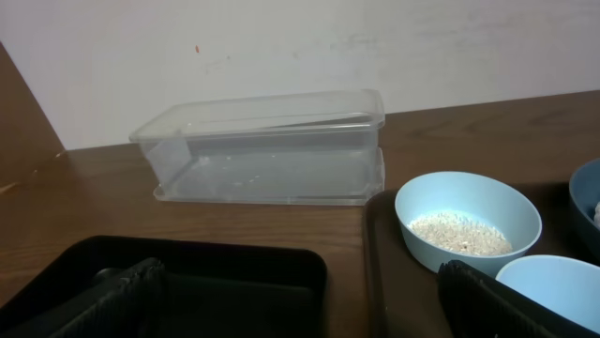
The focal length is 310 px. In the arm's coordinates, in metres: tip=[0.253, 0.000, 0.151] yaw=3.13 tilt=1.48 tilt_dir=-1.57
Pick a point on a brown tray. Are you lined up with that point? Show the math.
Brown tray: at (405, 308)
Where the gripper would land if lowered straight down: below the image
Error right in the image ≈ 0.068 m
Error up in the image ≈ 0.092 m
Image right, in the arm's axes = (cos(yaw), sin(yaw)) = (cos(3.13), sin(3.13)) = (-1.000, 0.012)
Image up, in the arm's axes = (-sin(yaw), cos(yaw)) = (-0.012, -1.000)
Move = error right × image right + error up × image up = 0.068 × (-1.000, 0.012) + 0.092 × (-0.012, -1.000) = (-0.069, -0.091) m
Goal = tip + move = (0.253, 0.000) + (-0.069, -0.091) = (0.184, -0.091) m
Length of the move = √((-0.069)² + (-0.091)²) = 0.114 m
Lined up (within 0.02 m)? 0.114 ≥ 0.02, so no
